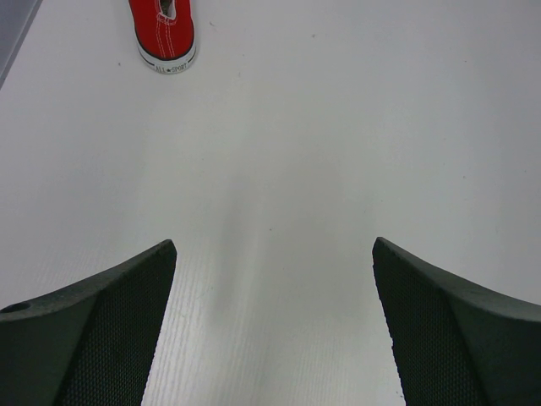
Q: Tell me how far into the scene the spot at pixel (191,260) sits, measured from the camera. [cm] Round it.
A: 33cm.
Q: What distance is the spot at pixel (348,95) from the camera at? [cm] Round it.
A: 41cm.
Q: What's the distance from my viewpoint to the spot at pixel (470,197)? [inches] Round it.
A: 16in.
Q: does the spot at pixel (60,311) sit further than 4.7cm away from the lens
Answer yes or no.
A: Yes.
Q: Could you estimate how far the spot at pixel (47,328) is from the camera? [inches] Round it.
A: 3in.
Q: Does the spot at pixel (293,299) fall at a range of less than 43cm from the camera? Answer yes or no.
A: Yes.
